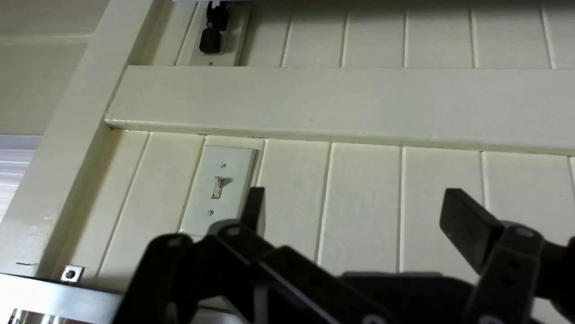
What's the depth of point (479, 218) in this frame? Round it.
13 cm or so.
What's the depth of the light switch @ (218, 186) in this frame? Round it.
40 cm or so.
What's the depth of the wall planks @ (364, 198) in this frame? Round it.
37 cm or so.
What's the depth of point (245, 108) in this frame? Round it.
42 cm or so.
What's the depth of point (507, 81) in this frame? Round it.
38 cm or so.
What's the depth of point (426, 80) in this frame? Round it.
40 cm or so.
